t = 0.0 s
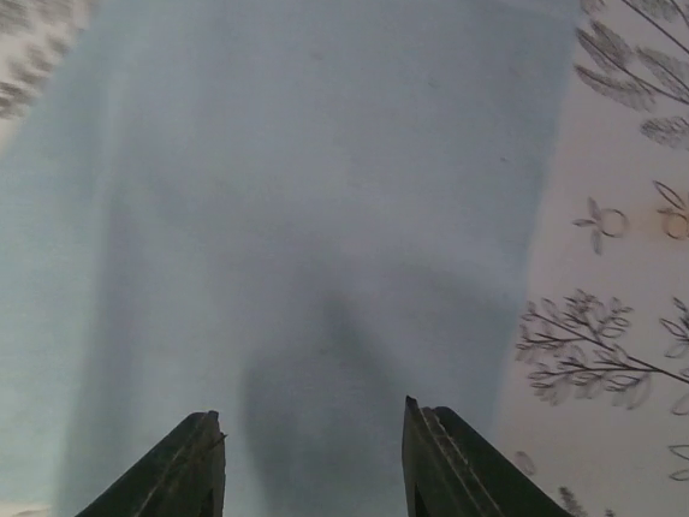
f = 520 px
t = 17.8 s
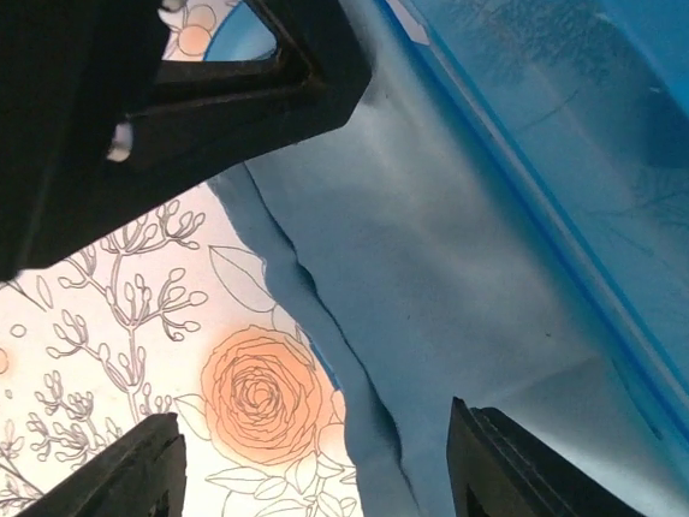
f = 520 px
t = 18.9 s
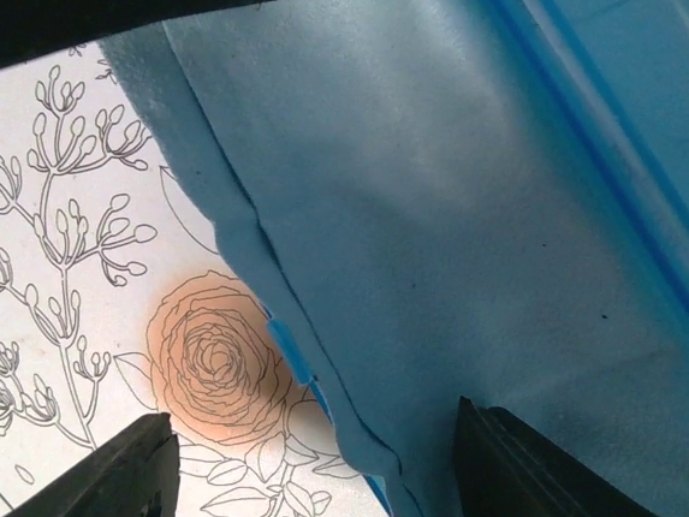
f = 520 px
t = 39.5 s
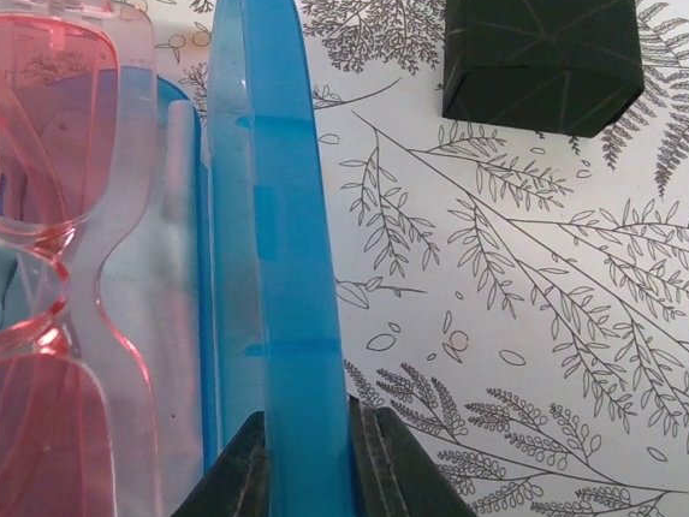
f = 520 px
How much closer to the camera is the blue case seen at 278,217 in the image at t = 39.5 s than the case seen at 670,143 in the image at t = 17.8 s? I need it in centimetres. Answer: 2.9 cm.
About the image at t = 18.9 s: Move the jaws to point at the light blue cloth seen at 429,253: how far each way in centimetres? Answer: 2.0 cm right, 2.9 cm up.
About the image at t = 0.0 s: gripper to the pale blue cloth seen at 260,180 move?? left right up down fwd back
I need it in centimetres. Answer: 1.5 cm left, 3.8 cm up, 3.6 cm forward.
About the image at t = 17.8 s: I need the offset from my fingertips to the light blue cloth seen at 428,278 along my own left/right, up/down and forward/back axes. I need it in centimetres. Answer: 2.5 cm right, 1.1 cm up, 4.4 cm forward.
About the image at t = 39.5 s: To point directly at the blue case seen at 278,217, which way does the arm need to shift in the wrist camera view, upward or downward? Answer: Up.
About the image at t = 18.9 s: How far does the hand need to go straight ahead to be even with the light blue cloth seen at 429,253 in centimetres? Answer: ~1.9 cm.
